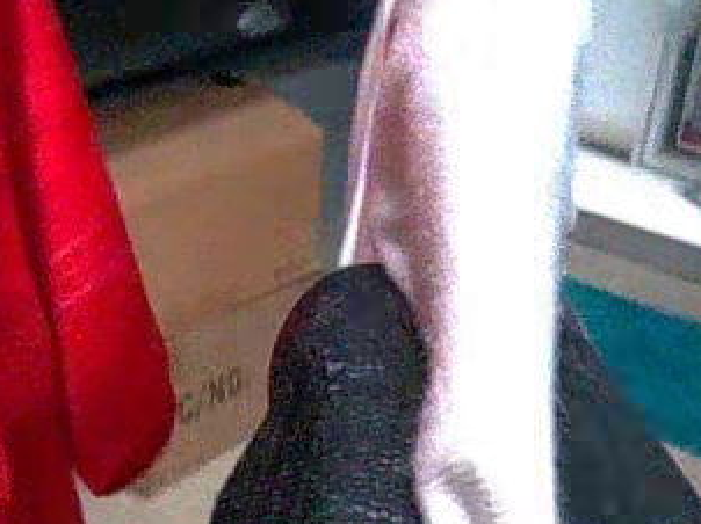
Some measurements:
Estimate the real-world distance between the spot at pixel [458, 427] and the white cloth at [500, 163]. Answer in m. Answer: 0.018 m
Estimate the real-world distance between the spot at pixel [409, 258] and the spot at pixel [490, 75]. Answer in m. Answer: 0.014 m
Estimate the real-world distance between the spot at pixel [539, 191] and the spot at pixel [381, 328]. Answer in m. Answer: 0.015 m
Estimate the real-world distance between the spot at pixel [456, 518] and the spot at pixel [386, 416]. Answer in m. Answer: 0.008 m
What's the depth to the white cloth at [500, 163]? Answer in m. Answer: 0.065 m
Camera-to-spot at pixel [456, 518] range? Answer in m. Answer: 0.060 m
How far away does the spot at pixel [386, 416] sit from the point where this was shot? Answer in m. Answer: 0.064 m
